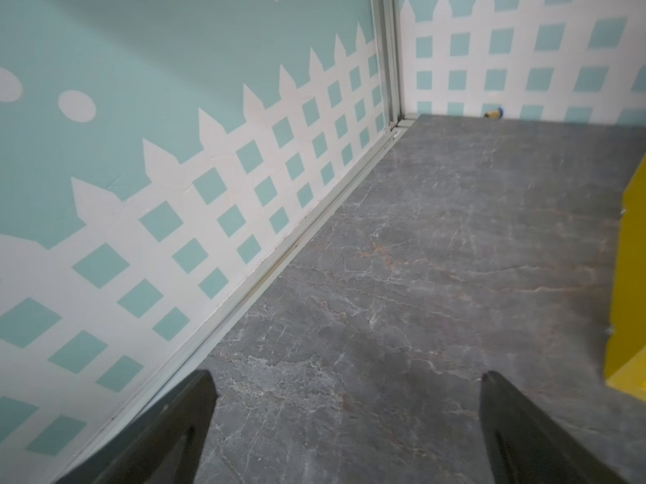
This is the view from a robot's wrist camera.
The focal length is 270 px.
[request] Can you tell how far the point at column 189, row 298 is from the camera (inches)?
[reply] Approximately 13.2 inches
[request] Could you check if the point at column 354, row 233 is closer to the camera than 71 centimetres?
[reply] Yep
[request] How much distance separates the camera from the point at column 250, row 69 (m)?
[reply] Approximately 0.309 metres
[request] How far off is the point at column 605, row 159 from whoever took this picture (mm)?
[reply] Approximately 287 millimetres
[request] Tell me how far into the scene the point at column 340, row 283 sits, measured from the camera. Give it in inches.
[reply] Approximately 11.0 inches
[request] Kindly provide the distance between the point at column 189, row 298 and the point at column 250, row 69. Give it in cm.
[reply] Approximately 25.7 centimetres
